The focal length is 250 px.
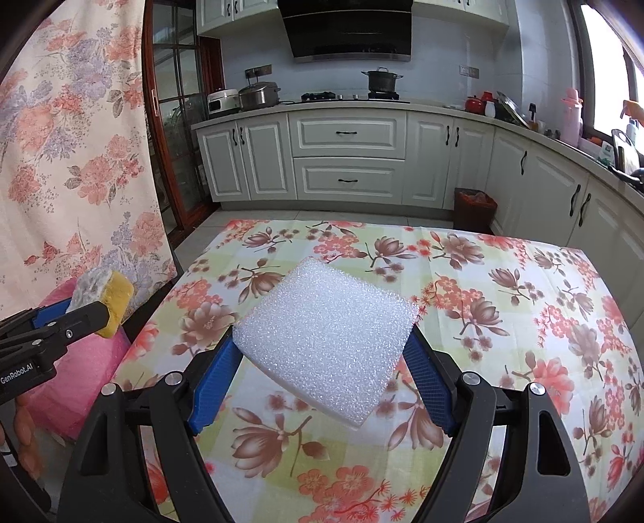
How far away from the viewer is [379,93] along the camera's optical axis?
4.350 feet

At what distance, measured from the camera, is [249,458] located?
0.158 m

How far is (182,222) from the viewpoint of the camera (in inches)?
67.66

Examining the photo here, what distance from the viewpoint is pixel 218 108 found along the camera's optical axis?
1502 mm

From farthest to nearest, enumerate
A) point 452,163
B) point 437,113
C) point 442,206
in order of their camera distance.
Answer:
point 442,206 > point 452,163 > point 437,113

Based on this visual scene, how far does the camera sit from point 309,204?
1.733 meters

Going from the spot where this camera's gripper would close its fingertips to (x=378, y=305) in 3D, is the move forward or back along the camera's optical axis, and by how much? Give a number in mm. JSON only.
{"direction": "back", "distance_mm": 21}

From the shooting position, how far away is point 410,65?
4.368 feet

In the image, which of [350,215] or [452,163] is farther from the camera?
[350,215]

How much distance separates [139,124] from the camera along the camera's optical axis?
42.9 cm

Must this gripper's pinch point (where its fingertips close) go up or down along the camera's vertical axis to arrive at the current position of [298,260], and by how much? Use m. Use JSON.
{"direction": "up", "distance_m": 0.044}

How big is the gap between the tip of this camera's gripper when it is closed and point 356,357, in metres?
0.038

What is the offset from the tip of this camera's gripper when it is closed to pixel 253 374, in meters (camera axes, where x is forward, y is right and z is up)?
(0.096, -0.071, -0.072)

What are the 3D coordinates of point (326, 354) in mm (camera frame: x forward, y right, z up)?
(94, 1, -35)

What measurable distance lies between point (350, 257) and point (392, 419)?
0.231 m

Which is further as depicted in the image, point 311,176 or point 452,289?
point 311,176

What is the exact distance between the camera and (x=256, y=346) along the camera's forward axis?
9.7 centimetres

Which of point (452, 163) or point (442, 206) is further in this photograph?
point (442, 206)

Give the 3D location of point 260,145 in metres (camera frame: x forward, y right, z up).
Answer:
(1.502, -0.425, 0.819)

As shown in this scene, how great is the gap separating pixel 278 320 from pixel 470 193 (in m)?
1.586

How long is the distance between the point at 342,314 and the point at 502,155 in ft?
5.062

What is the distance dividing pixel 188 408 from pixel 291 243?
13.64 inches

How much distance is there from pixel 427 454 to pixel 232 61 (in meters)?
2.567

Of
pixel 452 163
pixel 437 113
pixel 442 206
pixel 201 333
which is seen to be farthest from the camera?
pixel 442 206

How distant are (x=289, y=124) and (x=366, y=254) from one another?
54.25 inches

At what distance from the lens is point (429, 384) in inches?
3.17

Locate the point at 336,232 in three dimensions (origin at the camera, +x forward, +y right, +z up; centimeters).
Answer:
(41.4, 2.1, 5.7)
